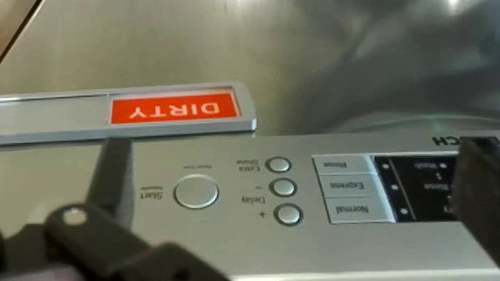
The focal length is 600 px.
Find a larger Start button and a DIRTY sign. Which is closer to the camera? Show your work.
Larger Start button: pixel (195, 191), depth ≈ 28.4 cm
DIRTY sign: pixel (175, 108), depth ≈ 36.5 cm
Depths: 28.4 < 36.5
Answer: larger Start button
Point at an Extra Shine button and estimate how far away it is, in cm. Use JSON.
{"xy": [278, 164], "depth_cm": 29.7}
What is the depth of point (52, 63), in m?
0.449
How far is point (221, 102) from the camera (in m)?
0.371
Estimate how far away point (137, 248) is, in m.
0.101
